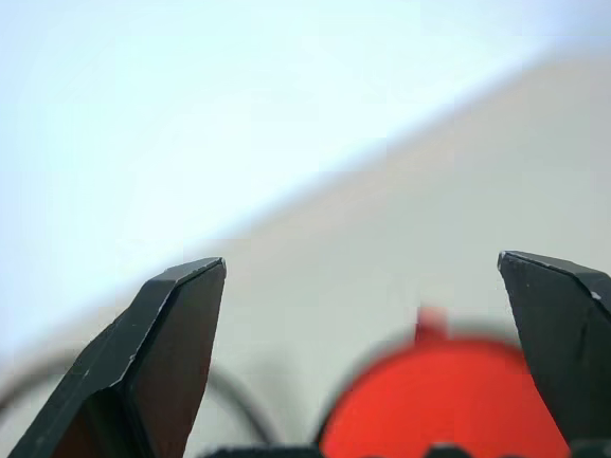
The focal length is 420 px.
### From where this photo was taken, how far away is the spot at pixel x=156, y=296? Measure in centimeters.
Looks like 7.5 centimeters.

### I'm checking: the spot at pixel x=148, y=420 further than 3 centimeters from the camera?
Yes

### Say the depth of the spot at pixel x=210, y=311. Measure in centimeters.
About 9.6 centimeters from the camera.

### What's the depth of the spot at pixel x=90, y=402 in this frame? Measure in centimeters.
5.8 centimeters from the camera.

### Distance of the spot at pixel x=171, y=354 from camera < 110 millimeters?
Yes

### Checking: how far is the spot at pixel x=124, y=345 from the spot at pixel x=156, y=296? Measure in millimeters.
Roughly 12 millimeters.

